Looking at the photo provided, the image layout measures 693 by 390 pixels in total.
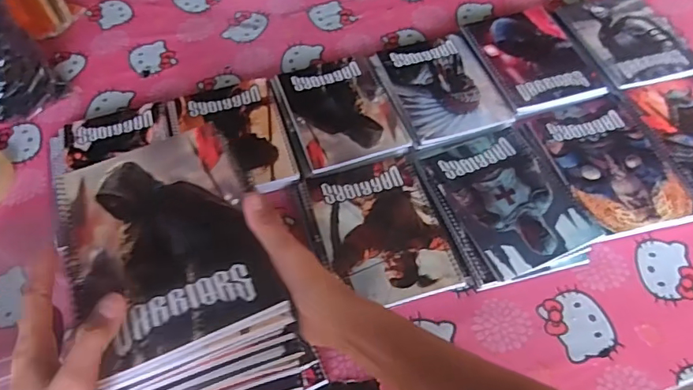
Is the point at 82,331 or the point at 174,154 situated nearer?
the point at 82,331

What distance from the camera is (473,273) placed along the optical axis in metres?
0.620

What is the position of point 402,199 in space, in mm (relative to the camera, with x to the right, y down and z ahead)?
(74, 5, 668)

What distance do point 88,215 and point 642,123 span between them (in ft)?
2.398

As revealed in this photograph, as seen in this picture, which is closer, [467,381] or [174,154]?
[467,381]

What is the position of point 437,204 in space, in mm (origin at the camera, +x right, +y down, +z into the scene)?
(119, 12, 667)

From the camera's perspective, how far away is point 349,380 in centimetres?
56.1

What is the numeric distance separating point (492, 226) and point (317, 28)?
49.0cm

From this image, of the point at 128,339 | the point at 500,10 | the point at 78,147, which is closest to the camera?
the point at 128,339

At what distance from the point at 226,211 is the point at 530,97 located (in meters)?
0.528

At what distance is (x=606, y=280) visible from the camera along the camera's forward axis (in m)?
0.631

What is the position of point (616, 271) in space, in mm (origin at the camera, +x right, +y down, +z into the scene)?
(335, 95, 638)

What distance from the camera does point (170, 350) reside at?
0.368 meters

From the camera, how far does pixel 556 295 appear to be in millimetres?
620

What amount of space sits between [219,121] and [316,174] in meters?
0.179

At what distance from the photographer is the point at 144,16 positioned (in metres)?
0.937

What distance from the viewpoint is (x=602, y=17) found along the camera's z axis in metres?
0.864

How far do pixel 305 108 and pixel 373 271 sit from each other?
0.285 m

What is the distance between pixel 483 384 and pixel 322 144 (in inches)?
17.10

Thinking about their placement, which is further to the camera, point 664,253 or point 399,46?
point 399,46

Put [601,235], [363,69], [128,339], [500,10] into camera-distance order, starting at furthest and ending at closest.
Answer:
[500,10] → [363,69] → [601,235] → [128,339]

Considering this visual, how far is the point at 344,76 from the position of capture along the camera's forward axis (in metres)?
0.799

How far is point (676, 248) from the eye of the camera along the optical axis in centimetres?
65.7
